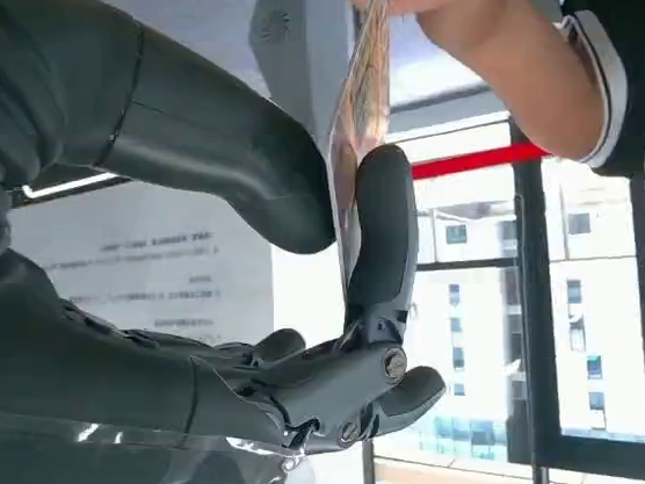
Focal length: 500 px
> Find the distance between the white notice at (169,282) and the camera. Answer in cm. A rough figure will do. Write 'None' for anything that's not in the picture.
387
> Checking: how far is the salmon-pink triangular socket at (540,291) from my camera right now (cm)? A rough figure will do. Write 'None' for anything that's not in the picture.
None
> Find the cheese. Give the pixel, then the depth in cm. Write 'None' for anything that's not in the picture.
None
